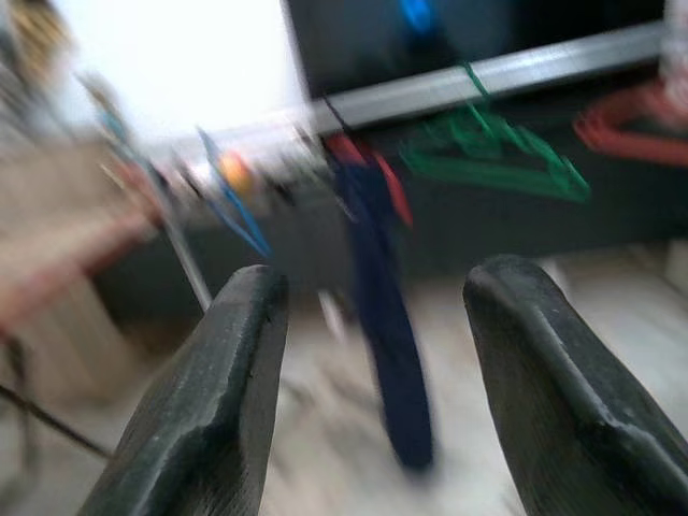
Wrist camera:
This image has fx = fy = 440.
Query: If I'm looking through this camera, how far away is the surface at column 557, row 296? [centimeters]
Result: 8.2 centimeters
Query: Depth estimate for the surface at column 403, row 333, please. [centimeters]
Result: 88.3 centimeters
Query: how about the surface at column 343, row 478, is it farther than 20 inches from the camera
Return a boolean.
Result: true
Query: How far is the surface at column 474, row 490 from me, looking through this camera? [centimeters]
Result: 91.1 centimeters
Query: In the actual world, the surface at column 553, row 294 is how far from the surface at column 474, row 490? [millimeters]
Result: 984 millimeters
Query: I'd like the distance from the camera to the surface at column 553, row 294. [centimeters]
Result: 8.1 centimeters
